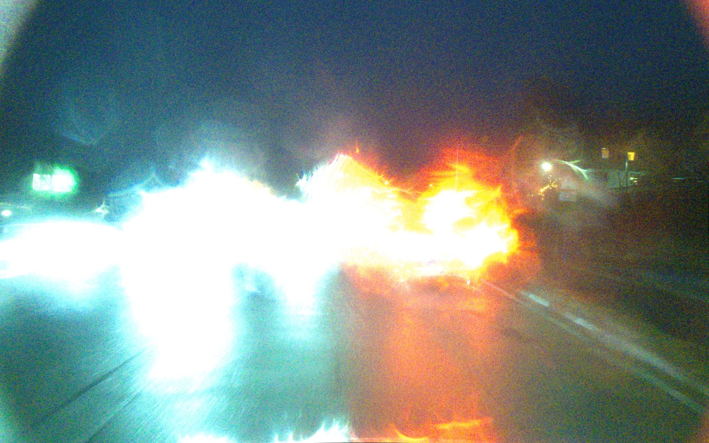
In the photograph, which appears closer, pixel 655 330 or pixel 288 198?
pixel 655 330

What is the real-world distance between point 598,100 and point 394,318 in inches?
574

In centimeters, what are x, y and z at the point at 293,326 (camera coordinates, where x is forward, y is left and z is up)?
(855, 97, -149)

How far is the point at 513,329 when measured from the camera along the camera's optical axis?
879 cm

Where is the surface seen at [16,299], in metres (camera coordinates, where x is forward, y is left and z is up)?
(10.56, 6.09, -1.38)

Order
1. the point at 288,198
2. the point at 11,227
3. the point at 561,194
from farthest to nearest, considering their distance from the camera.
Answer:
the point at 288,198 > the point at 561,194 > the point at 11,227

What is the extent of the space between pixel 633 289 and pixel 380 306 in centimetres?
626

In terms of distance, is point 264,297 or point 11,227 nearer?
point 264,297

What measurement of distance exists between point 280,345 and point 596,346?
4.00 meters

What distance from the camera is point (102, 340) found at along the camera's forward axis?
24.2ft

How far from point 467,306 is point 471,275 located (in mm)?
1618

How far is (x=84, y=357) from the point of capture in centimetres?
652

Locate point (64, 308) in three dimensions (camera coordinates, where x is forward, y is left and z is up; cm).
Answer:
(1002, 497, -144)

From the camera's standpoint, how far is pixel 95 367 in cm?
611

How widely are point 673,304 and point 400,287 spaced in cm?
529

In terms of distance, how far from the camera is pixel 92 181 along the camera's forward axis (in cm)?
6793

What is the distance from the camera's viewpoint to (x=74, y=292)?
1176cm

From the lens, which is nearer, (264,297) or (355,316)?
(355,316)

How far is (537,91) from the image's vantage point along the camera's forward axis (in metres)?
21.3

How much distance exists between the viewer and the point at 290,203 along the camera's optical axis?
72.8 m

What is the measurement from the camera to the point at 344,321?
8996 millimetres

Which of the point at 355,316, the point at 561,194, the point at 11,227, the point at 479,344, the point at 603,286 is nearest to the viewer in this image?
the point at 479,344

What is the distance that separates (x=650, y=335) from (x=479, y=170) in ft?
80.5
